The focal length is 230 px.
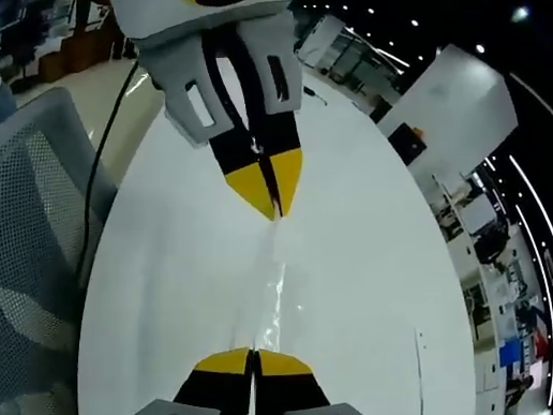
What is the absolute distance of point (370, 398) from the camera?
0.24m

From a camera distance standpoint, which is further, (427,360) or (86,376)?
(427,360)

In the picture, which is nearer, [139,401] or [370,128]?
[139,401]

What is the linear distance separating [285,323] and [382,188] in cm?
61.2

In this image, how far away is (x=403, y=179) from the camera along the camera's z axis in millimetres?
979

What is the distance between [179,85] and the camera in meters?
0.10

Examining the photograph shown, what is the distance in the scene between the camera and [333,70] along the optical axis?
4620mm

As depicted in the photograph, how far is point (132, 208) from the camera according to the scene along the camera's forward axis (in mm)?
243

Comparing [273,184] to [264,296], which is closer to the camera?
[273,184]

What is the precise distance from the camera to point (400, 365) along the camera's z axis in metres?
0.31

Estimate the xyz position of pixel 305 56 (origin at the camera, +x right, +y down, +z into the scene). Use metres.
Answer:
(0.765, -3.501, 4.349)

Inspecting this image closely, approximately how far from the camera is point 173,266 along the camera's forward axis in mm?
229

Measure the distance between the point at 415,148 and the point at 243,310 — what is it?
2509 mm

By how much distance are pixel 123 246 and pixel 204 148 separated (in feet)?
0.74

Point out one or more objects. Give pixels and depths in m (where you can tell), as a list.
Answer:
- white table (379,286): 0.399 m
- clear plastic zip bag (272,286)
- dark cable (94,166)

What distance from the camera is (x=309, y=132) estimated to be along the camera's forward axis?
65.8cm

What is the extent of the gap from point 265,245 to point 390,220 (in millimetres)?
449

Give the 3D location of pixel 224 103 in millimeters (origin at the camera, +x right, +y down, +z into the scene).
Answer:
(-28, -61, 119)
